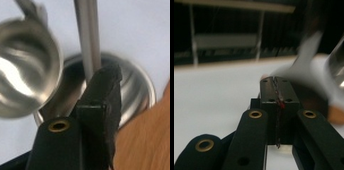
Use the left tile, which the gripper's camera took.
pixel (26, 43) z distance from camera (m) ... 0.19
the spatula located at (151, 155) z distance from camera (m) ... 0.26
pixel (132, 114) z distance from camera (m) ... 0.29
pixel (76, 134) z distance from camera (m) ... 0.07
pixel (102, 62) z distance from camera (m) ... 0.34
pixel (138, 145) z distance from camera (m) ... 0.26
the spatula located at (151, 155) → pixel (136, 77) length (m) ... 0.10
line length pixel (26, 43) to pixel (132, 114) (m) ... 0.15
